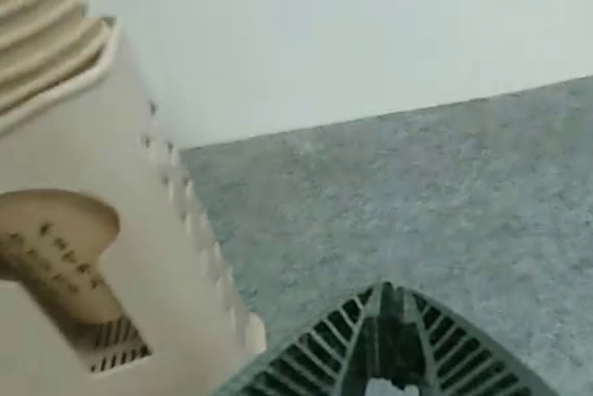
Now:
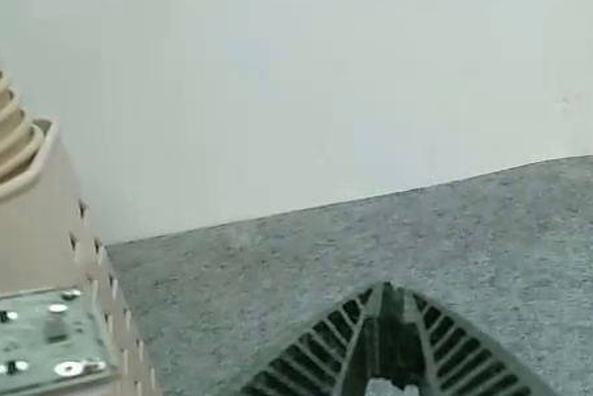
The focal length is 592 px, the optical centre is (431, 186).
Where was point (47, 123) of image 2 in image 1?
[113, 18]
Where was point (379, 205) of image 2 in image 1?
[441, 115]
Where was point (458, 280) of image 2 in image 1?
[525, 193]
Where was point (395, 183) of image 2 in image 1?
[458, 92]
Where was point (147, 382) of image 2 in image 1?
[226, 279]
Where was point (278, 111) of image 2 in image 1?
[338, 14]
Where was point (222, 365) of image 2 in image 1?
[294, 267]
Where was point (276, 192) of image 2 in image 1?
[337, 100]
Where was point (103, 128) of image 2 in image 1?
[165, 31]
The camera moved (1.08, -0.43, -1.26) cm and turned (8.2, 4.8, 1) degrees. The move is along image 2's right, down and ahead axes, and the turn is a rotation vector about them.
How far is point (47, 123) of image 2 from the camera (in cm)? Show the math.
Match in image 1: (113, 18)
Lens distortion: small
With the camera's turn undone = (113, 18) rotated by (-8.2, -4.8, -1) degrees = (54, 107)
Shift in y = 107 - 123 = -16 px
Pixels from centre = 107 - 186 = -79 px
Depth = (focal length * move down - pixels from centre * move ahead) / shift = (592 * (-0.43) - (-79) * (-1.26)) / (-16) = (-254.56 - 99.54) / (-16) = -354.1 / (-16) = 22.1 cm
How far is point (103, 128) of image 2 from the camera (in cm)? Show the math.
Match in image 1: (165, 31)
Lens distortion: small
With the camera's turn undone = (165, 31) rotated by (-8.2, -4.8, -1) degrees = (109, 119)
Shift in y = 119 - 128 = -9 px, too small to triangulate
Estimated depth ~ 42.9 cm
